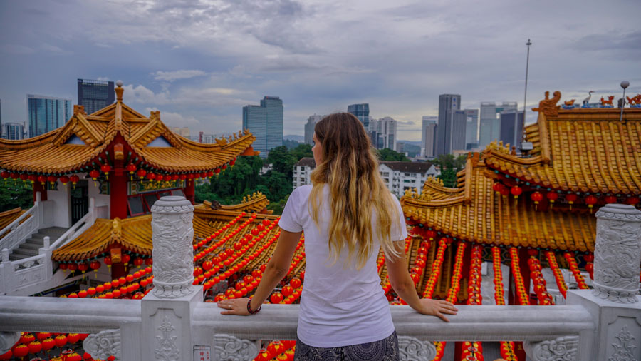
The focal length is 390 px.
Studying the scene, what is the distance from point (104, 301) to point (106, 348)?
277 millimetres

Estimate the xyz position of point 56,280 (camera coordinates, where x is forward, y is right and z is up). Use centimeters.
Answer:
(755, -506, -192)

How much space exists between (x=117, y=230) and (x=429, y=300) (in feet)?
22.6

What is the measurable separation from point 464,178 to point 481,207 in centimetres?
81

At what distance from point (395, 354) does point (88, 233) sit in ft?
25.9

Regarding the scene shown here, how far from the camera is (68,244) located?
25.0 ft

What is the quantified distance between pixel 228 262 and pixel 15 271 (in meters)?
3.75

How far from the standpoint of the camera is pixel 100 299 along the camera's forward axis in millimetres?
2463

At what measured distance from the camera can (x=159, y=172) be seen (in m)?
8.23

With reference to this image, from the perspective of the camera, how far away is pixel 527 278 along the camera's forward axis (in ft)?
23.4

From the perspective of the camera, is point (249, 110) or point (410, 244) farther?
point (249, 110)

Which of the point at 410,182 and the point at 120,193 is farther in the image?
the point at 410,182

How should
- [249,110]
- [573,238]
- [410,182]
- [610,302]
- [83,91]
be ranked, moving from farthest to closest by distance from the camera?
[249,110] → [410,182] → [83,91] → [573,238] → [610,302]

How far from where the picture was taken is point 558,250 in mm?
6332

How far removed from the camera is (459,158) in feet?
175

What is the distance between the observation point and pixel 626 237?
2.34 meters

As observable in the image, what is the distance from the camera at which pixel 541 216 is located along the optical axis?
6.77 meters

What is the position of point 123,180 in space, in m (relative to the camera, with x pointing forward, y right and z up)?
(8.27, -4.14, -0.01)

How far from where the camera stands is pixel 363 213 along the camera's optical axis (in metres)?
1.65

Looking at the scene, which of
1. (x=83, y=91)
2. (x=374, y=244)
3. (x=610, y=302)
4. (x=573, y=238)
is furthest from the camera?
(x=83, y=91)

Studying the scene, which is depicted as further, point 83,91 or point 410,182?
point 410,182

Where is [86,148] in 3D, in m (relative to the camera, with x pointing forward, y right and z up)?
(8.28, -4.93, 0.68)

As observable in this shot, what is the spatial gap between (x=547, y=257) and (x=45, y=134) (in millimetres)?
10495
